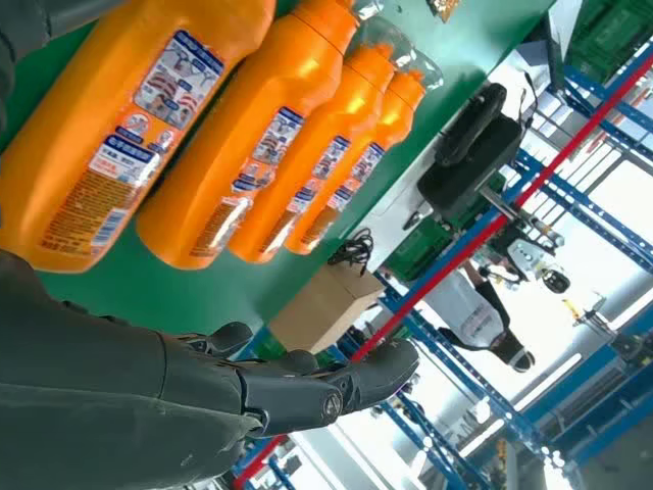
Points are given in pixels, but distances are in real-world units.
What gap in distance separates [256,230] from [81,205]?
9.17 inches

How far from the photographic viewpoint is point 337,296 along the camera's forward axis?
3.108 ft

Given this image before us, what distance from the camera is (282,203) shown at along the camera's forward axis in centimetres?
48.2

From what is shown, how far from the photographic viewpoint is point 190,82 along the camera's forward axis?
0.905 feet

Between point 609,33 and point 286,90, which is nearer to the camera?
point 286,90

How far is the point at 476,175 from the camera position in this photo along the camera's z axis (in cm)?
103.5

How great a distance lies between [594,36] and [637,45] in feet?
0.673

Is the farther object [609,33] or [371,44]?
[609,33]

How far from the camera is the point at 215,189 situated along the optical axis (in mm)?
377

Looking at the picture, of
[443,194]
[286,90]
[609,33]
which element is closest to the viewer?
[286,90]

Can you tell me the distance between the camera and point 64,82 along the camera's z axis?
0.251m

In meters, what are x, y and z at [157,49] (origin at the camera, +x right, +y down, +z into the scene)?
(-0.099, -0.115, 0.253)

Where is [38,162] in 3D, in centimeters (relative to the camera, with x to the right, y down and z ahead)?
(-17.1, -4.9, 25.0)

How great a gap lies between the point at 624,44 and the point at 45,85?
267.8 centimetres

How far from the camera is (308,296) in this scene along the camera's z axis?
96.2 centimetres

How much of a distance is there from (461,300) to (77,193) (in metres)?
2.905

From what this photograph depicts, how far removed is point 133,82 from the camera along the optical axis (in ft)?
0.829

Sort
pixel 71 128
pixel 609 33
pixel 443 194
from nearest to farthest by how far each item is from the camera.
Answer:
pixel 71 128 → pixel 443 194 → pixel 609 33

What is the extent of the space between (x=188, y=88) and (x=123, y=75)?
4.0cm

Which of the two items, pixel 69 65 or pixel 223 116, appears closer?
pixel 69 65

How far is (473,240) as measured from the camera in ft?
8.185

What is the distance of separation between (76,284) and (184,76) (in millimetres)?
258

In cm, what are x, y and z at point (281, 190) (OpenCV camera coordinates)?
(-5.0, -5.9, 47.3)
